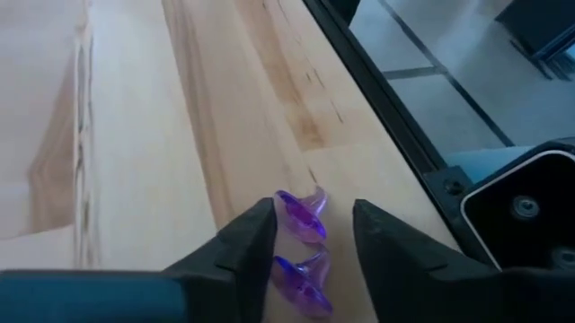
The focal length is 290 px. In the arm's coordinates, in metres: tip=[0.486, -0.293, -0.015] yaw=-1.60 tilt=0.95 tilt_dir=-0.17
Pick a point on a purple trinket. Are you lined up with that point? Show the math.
Purple trinket: at (301, 215)
Where the gripper would land, going straight down: (314, 217)
Error right in the image ≈ -0.005 m
Error up in the image ≈ 0.001 m
Image right, in the arm's axes = (cos(yaw), sin(yaw)) = (cos(-1.60), sin(-1.60)) = (-0.029, -1.000)
Image up, in the arm's axes = (-sin(yaw), cos(yaw)) = (1.000, -0.029)
Move = error right * image right + error up * image up = -0.005 * (-0.029, -1.000) + 0.001 * (1.000, -0.029) = (0.001, 0.005) m
Target = tip + move = (0.486, -0.293) + (0.001, 0.005) = (0.487, -0.288) m
Length of the move = sqrt(0.001^2 + 0.005^2) = 0.005 m
Lined up (within 0.02 m)? 0.005 < 0.02, so yes
